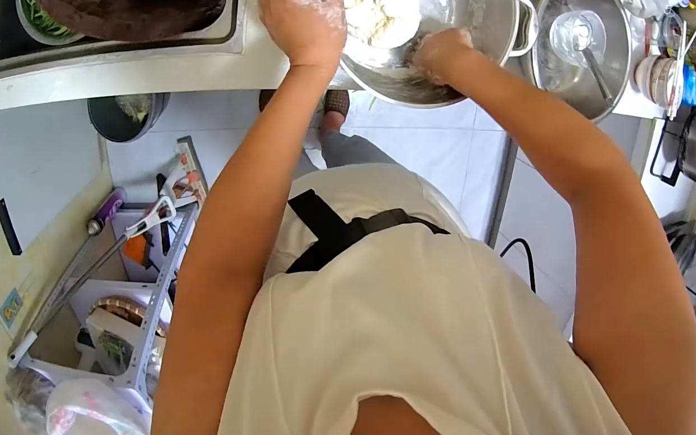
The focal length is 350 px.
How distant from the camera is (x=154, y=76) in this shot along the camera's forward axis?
0.44 m

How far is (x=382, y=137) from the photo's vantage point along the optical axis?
4.425ft

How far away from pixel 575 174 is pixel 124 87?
617 mm

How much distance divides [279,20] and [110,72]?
1.077 feet

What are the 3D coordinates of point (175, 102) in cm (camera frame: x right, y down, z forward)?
(-63.9, -38.8, 109.2)

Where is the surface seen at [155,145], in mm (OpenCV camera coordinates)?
(-745, -241, 1156)

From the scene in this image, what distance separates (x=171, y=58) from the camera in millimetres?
423

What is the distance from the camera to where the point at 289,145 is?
31.8 centimetres

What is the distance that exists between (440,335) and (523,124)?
0.707 ft

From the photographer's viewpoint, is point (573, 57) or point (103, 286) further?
point (103, 286)

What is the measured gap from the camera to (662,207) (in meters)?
0.79

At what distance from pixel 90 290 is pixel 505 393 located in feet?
3.24

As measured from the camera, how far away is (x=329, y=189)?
39.9cm

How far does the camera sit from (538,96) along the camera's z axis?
28.6 cm

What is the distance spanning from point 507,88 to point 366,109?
102.1 cm

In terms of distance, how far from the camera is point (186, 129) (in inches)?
45.98

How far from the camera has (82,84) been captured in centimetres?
41.1

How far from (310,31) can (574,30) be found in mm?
489

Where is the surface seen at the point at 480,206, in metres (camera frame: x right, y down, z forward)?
(0.643, -0.043, 1.600)
